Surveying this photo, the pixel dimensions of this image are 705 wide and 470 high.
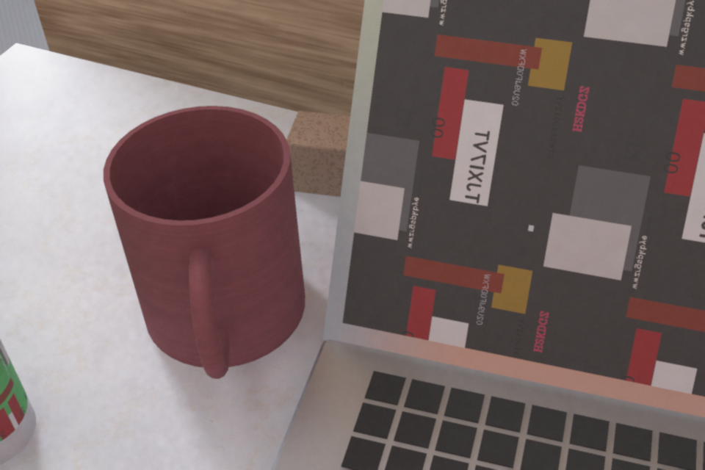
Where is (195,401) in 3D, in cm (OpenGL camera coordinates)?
(-7.7, -8.1, -44.5)

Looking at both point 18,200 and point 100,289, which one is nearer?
point 100,289

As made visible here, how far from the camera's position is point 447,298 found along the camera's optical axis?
435 mm

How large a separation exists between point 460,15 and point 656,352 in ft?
0.58

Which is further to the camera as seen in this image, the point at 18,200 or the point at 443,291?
the point at 18,200

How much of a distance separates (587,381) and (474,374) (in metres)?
0.05

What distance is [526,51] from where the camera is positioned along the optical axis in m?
0.41

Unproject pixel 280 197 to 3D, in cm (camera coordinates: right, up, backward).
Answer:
(-3.2, 1.7, -41.3)

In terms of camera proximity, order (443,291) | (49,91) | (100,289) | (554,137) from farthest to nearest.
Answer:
(49,91) → (100,289) → (443,291) → (554,137)

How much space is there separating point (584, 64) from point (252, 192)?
0.602 feet

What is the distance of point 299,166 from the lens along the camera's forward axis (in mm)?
538

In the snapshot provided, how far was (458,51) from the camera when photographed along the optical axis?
0.41 meters

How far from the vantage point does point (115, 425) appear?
0.44 meters

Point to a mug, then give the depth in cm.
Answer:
(232, 246), 40.5 cm

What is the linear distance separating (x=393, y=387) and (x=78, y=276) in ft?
0.64

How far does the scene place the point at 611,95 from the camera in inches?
15.72

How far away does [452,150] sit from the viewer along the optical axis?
422 millimetres

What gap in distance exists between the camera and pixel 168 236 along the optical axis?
0.40 meters
